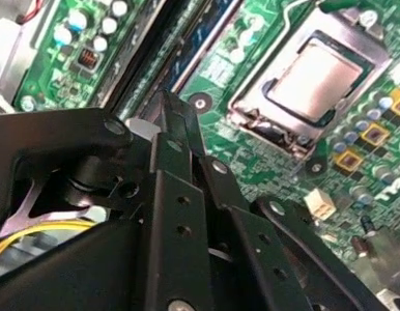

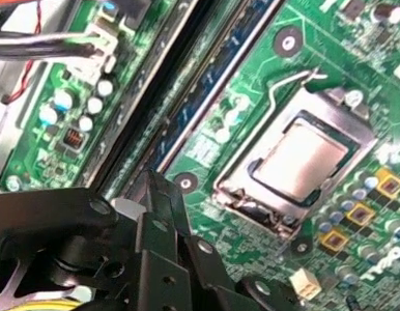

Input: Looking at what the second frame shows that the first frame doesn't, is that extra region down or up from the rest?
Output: Up.
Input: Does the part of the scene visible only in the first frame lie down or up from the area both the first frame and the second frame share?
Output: Down.
